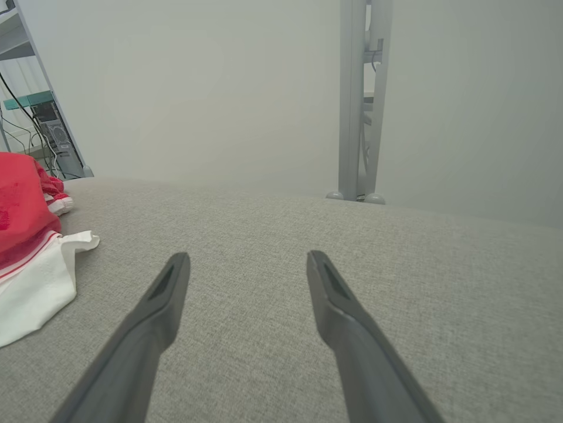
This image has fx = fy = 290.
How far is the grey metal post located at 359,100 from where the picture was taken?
51.0 cm.
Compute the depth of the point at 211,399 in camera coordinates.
12.6 cm.
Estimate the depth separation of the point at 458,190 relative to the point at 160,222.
22.3 cm.
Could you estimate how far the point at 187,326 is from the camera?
16.3 cm.
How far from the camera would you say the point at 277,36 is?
50.3 cm.
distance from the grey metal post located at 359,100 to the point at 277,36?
18.0 cm.
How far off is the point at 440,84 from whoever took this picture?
45.0 cm.
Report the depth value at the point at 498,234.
24.4 cm.
